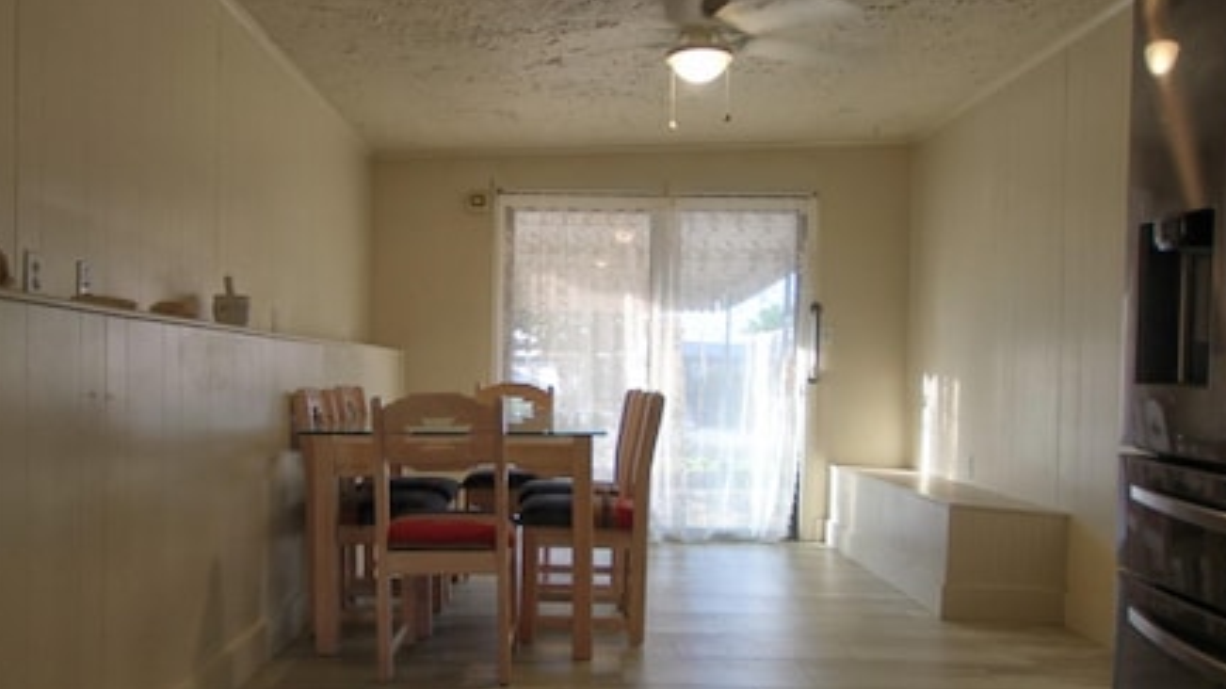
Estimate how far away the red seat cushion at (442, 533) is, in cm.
282.8
